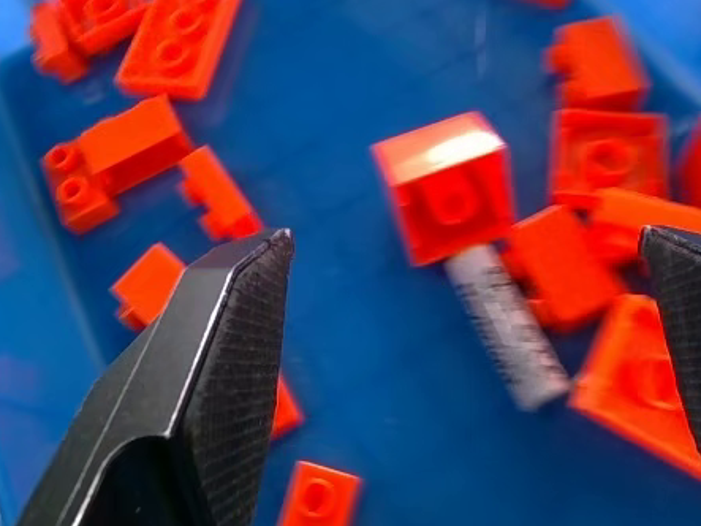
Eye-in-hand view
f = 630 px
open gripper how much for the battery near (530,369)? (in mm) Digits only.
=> 14
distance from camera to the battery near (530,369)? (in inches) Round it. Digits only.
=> 6
